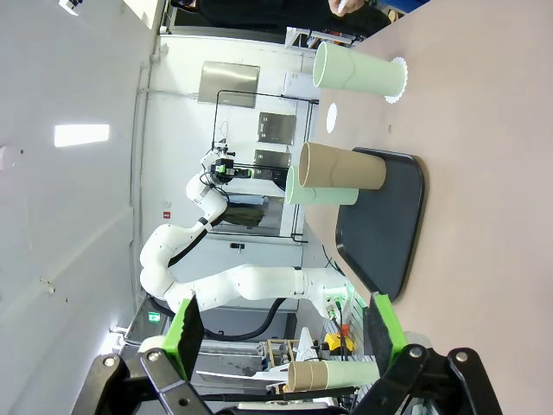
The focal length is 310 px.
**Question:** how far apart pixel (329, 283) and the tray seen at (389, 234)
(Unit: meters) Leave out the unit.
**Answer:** 0.532

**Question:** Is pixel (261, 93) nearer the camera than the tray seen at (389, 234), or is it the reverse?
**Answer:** tray seen at (389, 234)

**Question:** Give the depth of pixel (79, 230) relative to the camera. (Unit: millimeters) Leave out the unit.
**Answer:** 2657

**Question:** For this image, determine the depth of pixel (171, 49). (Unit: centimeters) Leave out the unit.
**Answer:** 375.8

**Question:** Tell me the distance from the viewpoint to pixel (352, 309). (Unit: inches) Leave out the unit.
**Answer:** 39.7

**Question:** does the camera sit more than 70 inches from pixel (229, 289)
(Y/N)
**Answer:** N

